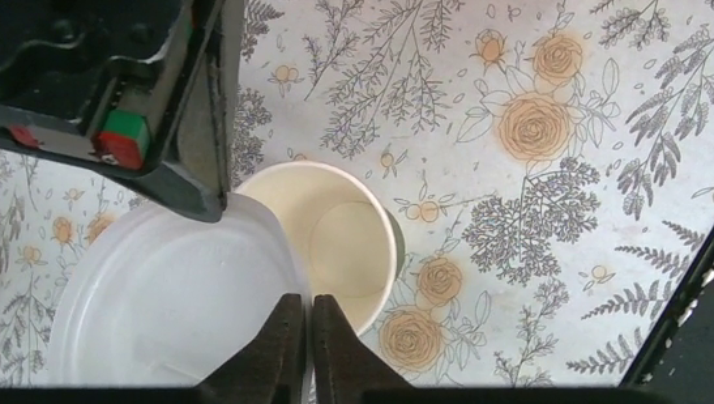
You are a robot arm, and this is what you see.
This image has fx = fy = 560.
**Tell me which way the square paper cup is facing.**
The cup is round, not square; its open top faces the camera.

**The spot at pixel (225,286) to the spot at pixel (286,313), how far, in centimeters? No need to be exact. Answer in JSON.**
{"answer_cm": 5}

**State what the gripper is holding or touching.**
A round white plastic lid

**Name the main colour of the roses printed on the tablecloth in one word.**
Orange

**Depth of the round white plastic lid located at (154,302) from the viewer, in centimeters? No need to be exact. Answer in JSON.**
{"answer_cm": 17}

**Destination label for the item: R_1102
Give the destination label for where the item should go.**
R_1102

